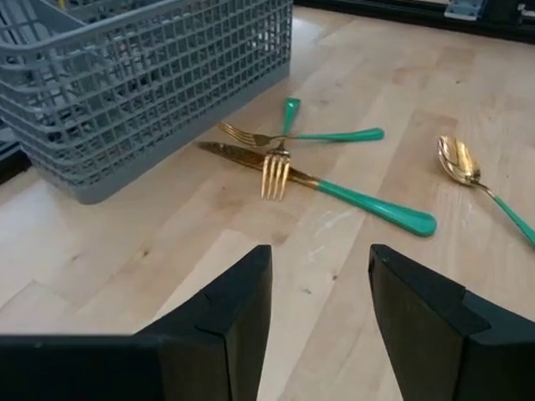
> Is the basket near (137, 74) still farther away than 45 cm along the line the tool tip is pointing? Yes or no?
No.
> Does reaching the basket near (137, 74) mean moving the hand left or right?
left
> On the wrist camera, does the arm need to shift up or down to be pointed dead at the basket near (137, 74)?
up
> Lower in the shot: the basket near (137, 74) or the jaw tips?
The jaw tips.
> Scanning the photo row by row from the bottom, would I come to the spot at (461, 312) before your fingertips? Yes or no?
Yes.
